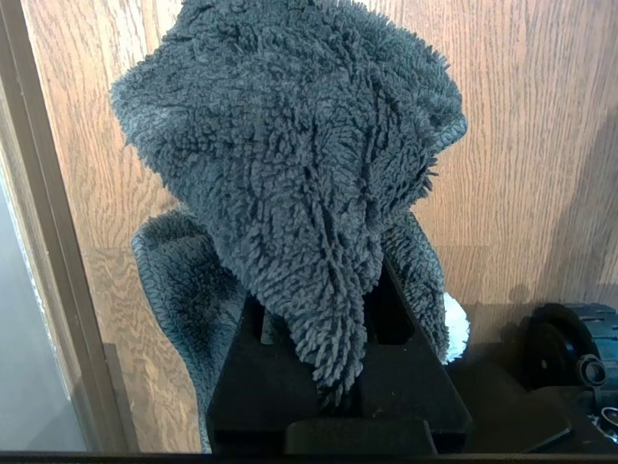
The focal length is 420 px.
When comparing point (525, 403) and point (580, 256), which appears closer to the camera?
point (525, 403)

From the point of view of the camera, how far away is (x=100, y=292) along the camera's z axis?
52.3 cm

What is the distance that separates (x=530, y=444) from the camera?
35.2 centimetres

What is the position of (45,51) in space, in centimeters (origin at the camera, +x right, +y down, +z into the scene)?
(-26.7, -18.3, 40.8)

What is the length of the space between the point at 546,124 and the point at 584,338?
233mm

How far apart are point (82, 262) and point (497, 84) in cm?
51.6

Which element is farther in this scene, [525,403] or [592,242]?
[592,242]

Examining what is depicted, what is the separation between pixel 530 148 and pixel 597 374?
23.8cm

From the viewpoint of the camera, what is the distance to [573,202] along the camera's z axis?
510 mm

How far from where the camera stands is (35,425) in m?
0.44

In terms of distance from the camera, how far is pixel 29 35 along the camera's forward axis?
0.40 meters

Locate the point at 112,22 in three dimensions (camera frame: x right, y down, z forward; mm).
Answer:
(-193, -206, 401)

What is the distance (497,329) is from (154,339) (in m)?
0.46

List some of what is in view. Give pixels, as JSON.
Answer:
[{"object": "cloth", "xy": [292, 167]}]

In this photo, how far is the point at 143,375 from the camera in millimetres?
580

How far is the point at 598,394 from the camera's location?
0.38m

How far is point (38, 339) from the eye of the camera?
1.458ft
